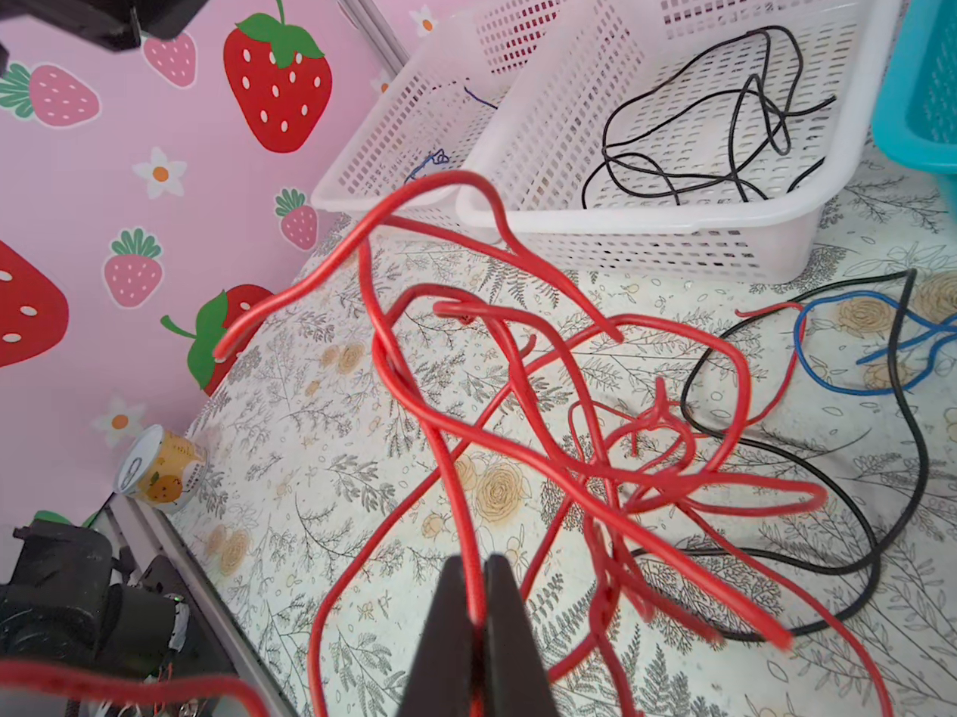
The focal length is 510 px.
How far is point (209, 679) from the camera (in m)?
0.387
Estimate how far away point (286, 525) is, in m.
0.462
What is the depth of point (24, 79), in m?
0.578
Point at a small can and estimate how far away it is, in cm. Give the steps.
Pixel: (162, 470)
Edges: (128, 453), (196, 487)
Apparent span = √((196 - 128)² + (487 - 453)²) = 76 px
Physical span ≈ 8.3 cm
Distance = focal length · physical span / apparent span = 510 · 8.3 / 76 = 55.7 cm
